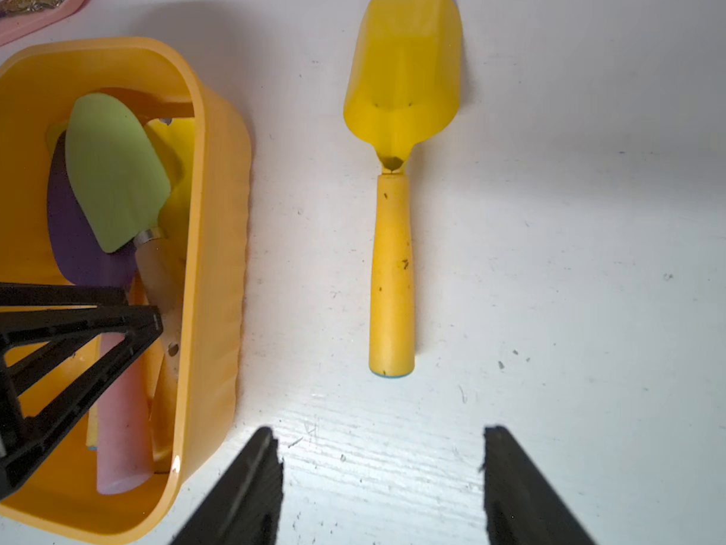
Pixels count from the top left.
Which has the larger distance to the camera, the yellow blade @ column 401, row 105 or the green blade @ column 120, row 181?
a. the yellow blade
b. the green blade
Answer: b
